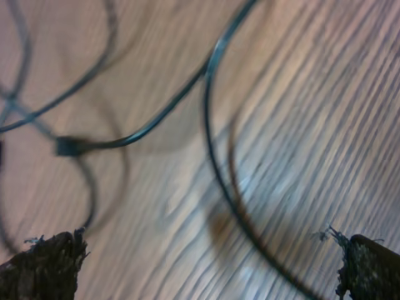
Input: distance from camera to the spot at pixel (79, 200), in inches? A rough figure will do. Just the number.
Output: 9
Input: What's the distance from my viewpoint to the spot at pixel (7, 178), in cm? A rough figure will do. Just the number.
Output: 25
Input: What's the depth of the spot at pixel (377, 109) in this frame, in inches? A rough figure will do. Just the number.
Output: 6
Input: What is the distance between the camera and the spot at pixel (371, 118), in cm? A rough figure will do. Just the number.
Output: 14
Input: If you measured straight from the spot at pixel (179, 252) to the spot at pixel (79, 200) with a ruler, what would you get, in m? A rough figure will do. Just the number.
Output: 0.09
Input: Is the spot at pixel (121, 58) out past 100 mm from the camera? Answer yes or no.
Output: yes
